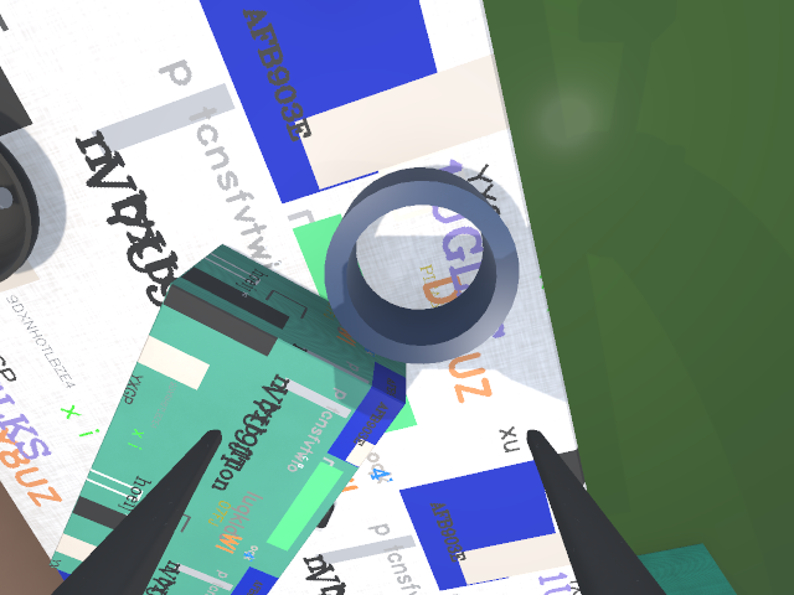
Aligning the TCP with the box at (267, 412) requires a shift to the left.
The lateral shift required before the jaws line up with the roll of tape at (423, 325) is 0.022 m right.
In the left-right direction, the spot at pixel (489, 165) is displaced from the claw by 0.057 m right.
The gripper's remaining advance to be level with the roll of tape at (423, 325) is 0.131 m.
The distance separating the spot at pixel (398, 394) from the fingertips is 0.104 m.
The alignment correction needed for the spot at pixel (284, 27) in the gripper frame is 0.051 m left and 0.131 m up.
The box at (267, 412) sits 0.250 m from the camera.
